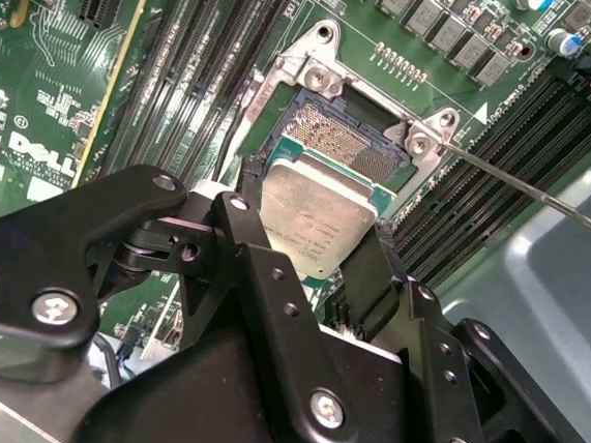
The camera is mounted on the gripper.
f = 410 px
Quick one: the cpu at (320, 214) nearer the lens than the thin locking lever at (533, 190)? No.
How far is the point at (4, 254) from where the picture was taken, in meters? 0.064 meters from the camera.
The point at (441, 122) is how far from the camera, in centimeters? About 15.7 centimeters from the camera.
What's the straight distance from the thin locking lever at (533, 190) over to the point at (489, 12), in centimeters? Around 6.3 centimeters, point to point.
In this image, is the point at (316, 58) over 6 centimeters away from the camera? Yes.
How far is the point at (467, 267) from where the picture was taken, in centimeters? It's about 19.5 centimeters away.
